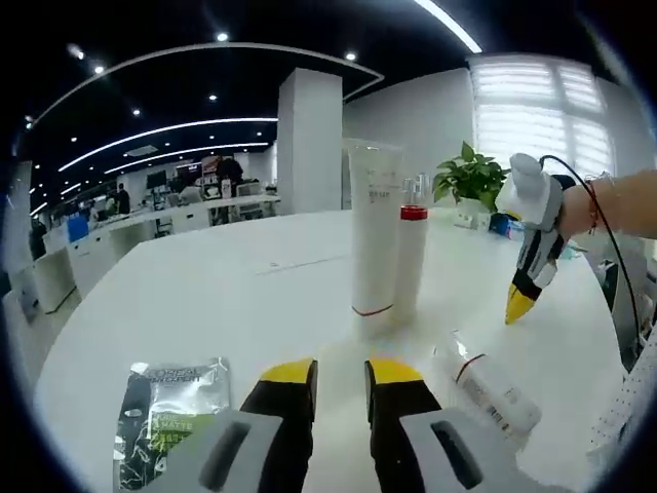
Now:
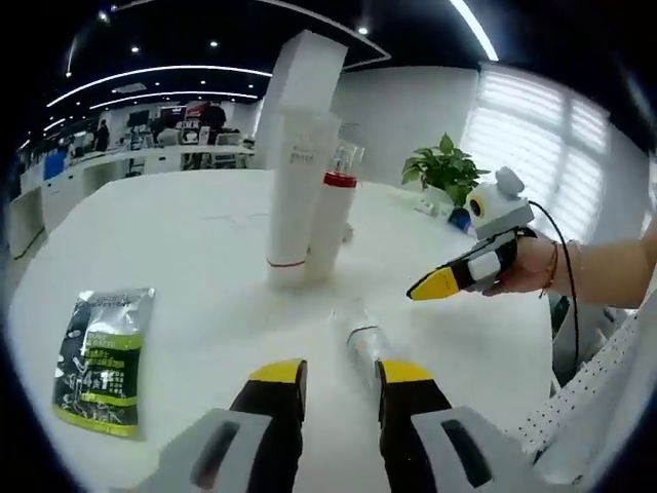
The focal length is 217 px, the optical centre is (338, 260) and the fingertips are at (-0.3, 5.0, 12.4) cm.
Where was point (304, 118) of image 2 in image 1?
[369, 153]
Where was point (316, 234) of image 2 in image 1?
[400, 273]
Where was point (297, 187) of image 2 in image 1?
[378, 227]
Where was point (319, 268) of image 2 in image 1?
[403, 308]
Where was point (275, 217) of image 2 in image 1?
[359, 262]
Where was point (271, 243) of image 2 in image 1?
[357, 291]
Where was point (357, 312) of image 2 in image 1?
[459, 345]
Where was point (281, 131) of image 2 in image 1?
[352, 171]
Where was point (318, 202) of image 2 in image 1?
[399, 239]
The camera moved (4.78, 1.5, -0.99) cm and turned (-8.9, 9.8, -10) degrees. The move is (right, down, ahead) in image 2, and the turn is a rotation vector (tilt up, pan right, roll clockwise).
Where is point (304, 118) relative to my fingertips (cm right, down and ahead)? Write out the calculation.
Match in image 1: (369, 153)
Lens distortion: too large to triangulate
Depth ≈ 15.6 cm
Right of the camera ≈ -2.9 cm
Down from the camera ≈ -12.2 cm
Offset = (right, down, depth) − fingertips = (-2.9, -12.2, 15.6) − (-0.3, 5.0, 12.4) = (-2.6, -17.2, 3.2) cm
If I closed now, would that point be between the fingertips? no
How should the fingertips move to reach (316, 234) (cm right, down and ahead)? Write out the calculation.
Match in image 1: (400, 273)
Lens distortion: small
Without the rotation = (400, 273) rotated by (8.9, -9.8, 10) degrees = (361, 247)
Parallax in x = 361 − 316 = 45 px
Pixels from centre = 361 − 338 = 23 px
Depth = (focal length × move right − pixels from centre × move ahead) / parallax = (217 × 4.78 − 23 × (-0.99)) / 45 = (1037.26 − (-22.77)) / 45 = 1060.03 / 45 = 23.6 cm
Right of the camera = (x − centre x) × depth / focal length = (316 − 338) × 23.6 / 217 = -2.4 cm
Down from the camera = (y − centre y) × depth / focal length = (234 − 260) × 23.6 / 217 = -2.8 cm
Offset = (right, down, depth) − fingertips = (-2.4, -2.8, 23.6) − (-0.3, 5.0, 12.4) = (-2.1, -7.8, 11.2) cm
If I closed now, would that point be between the fingertips? no
